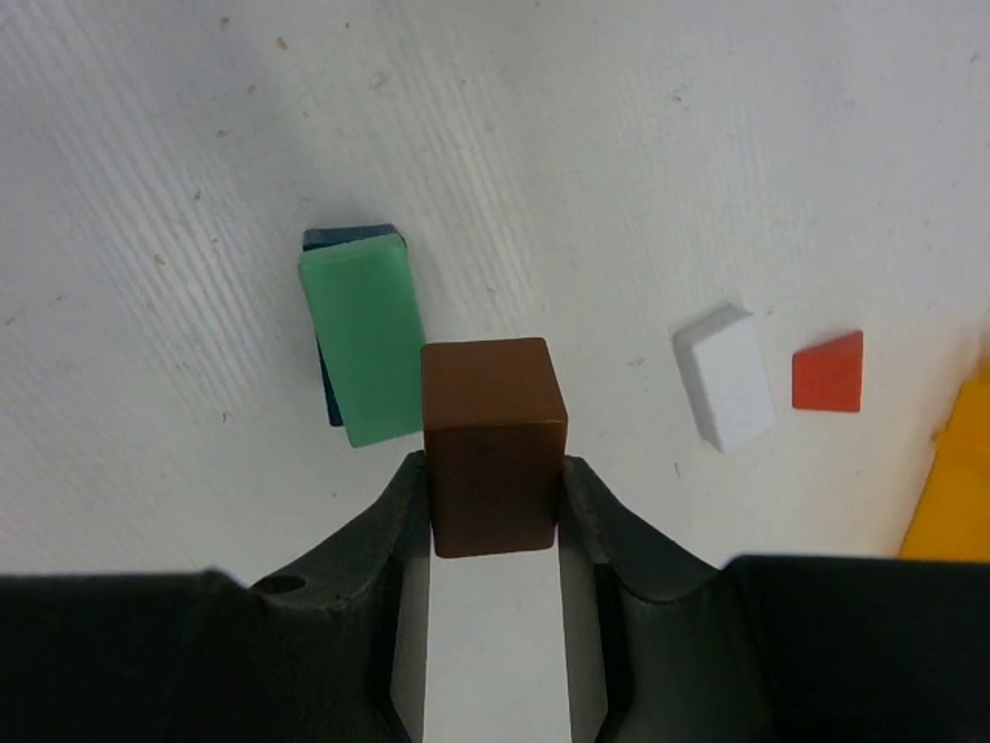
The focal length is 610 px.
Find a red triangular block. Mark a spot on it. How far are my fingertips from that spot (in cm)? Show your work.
Where the fingertips would meet: at (501, 454), depth ~ 14.9 cm
Red triangular block: at (828, 373), depth ~ 27.3 cm
Forward = object depth - fingertip depth = 27.3 - 14.9 = 12.4 cm
Right of the fingertips ~ 14.6 cm
Down from the fingertips ~ -2.1 cm
Distance = sqrt(forward**2 + right**2 + down**2) = sqrt(12.4**2 + 14.6**2 + (-2.1)**2) = 19.3 cm
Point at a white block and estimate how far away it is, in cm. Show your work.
Pixel: (726, 376)
Edge pixels: (687, 390), (762, 367)
Size in pixels = sqrt((762 - 687)**2 + (390 - 367)**2) = 78 px
Actual size ~ 3.3 cm
Depth = focal length * actual size / size in pixels = 610 * 3.3 / 78 = 25.8 cm
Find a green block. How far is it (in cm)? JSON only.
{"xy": [359, 345], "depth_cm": 17.3}
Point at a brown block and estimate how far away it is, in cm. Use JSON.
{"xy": [492, 420], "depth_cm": 12.2}
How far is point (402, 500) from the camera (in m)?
0.108
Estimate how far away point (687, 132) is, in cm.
22.2
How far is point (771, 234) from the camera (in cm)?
24.8
